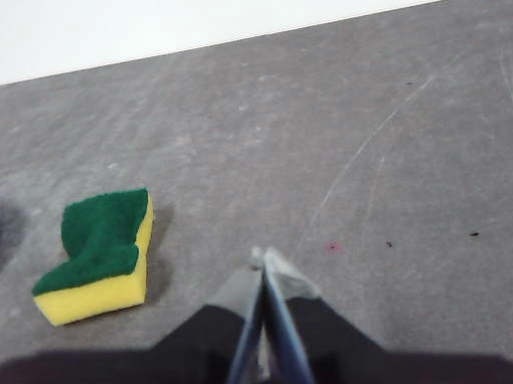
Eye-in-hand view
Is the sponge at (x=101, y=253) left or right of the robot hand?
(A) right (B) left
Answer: B
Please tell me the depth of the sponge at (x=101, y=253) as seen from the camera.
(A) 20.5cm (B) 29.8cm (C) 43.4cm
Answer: B
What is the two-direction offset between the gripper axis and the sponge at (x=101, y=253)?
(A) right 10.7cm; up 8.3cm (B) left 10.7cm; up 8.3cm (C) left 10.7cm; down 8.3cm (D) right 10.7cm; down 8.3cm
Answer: C
